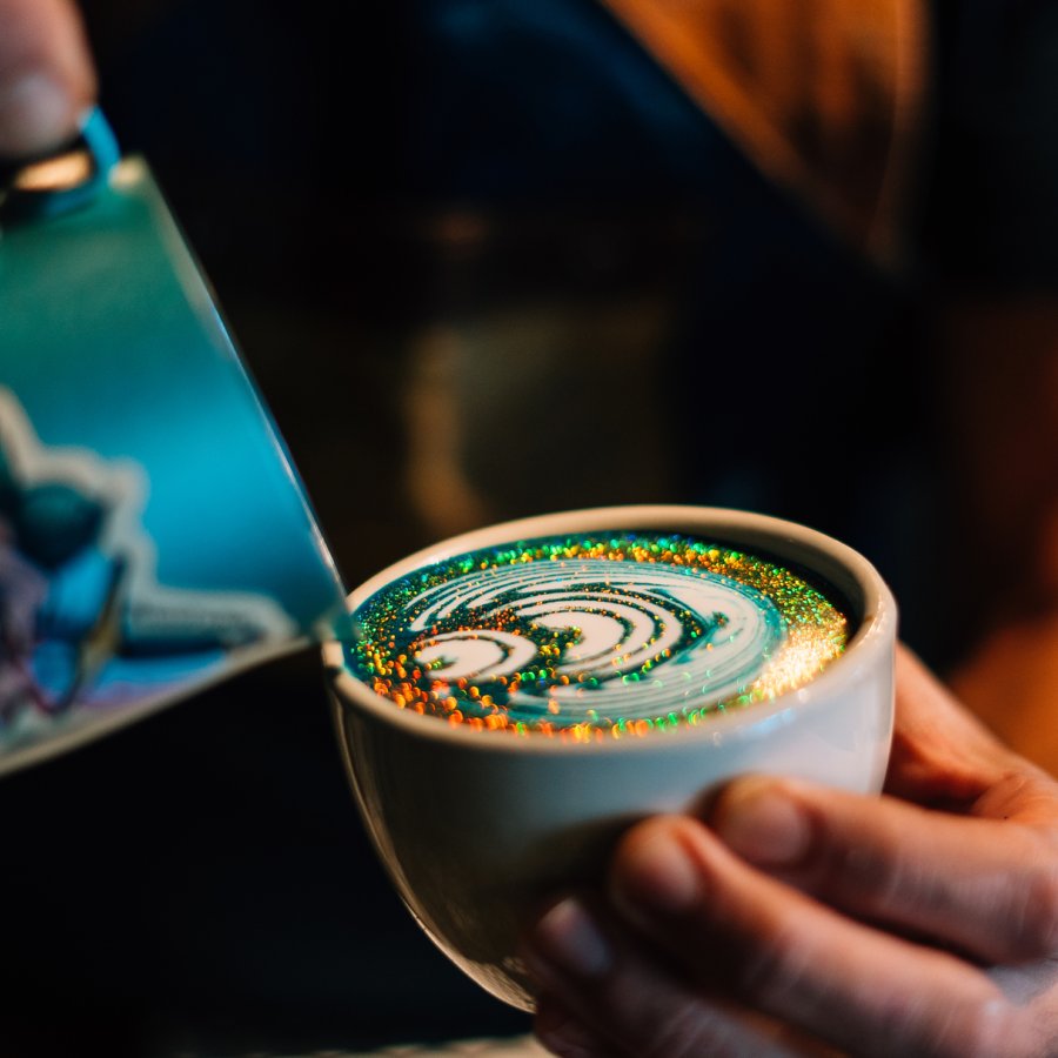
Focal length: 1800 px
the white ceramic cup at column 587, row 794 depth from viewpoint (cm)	29.1
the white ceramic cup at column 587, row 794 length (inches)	3.7
